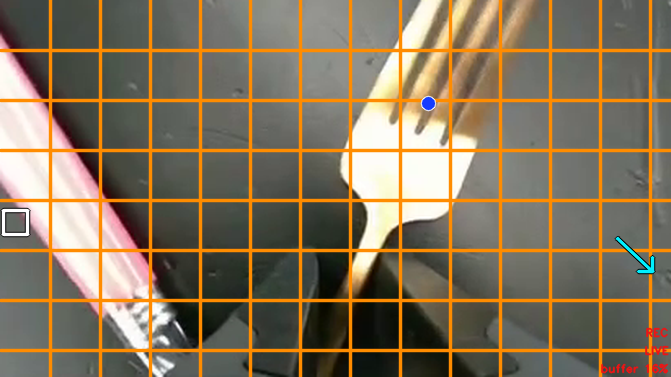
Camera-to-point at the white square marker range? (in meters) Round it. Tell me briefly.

0.11 m, roughly.

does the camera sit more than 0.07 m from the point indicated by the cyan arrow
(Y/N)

Y

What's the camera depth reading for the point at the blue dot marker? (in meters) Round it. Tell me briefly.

Estimated at 0.11 m.

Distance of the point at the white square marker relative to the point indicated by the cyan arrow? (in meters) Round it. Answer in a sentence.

That's roughly 0.13 m.

